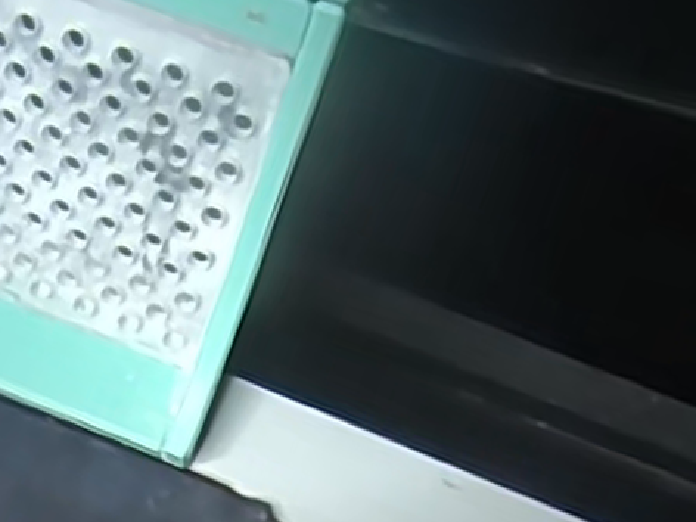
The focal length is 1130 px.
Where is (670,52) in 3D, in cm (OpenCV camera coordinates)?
(14.0, -9.4, 55.2)

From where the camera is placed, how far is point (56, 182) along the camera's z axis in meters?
0.20

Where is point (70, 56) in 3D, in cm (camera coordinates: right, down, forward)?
(-4.7, -3.5, 18.7)

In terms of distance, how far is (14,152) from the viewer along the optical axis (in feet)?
0.64

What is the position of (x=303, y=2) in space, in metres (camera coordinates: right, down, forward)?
(-0.007, -0.038, 0.168)

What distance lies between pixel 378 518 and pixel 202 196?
0.07 m

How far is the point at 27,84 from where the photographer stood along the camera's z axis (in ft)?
0.62

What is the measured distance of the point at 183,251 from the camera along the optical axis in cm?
20.1

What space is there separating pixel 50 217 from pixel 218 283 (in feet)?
0.11

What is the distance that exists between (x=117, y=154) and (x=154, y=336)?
3.7 centimetres

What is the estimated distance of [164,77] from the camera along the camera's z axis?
7.38 inches

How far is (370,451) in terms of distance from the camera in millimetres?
220

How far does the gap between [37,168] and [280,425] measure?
0.220 feet

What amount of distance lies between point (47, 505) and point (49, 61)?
8.1 centimetres

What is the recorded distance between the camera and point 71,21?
0.18 m

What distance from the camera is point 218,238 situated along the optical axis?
199 mm

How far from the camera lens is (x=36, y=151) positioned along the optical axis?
7.70 inches
